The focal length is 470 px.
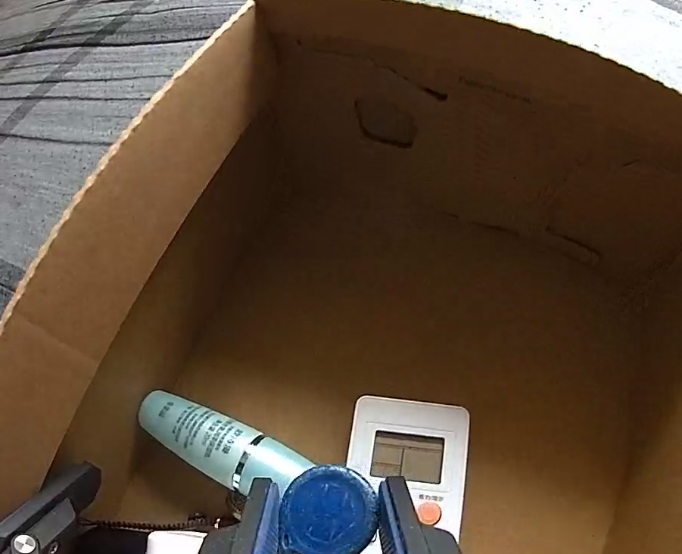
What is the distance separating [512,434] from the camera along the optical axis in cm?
18.4

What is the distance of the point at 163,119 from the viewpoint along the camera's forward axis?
14.5 centimetres

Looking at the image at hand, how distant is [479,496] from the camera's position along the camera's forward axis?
0.17m

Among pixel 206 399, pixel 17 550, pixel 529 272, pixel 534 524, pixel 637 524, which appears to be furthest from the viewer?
pixel 529 272

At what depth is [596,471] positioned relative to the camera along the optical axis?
0.17m

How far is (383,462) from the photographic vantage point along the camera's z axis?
169 mm

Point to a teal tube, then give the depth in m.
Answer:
(217, 441), 0.167 m

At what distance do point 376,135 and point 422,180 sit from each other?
0.03 metres

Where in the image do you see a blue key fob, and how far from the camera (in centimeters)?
(327, 524), 10.3 centimeters

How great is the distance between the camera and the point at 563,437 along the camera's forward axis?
0.18m

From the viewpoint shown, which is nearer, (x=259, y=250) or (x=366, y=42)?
(x=366, y=42)

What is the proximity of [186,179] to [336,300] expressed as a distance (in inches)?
3.68

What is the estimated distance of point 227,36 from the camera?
16.2 cm

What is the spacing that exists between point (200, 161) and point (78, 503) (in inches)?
5.20

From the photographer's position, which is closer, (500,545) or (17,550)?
(17,550)

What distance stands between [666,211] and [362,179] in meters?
0.15

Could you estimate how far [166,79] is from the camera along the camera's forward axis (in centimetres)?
33.3

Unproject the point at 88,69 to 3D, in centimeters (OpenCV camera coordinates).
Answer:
(-23.3, -21.1, 36.7)

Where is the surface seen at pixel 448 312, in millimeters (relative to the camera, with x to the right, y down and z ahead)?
(50, 16, 214)
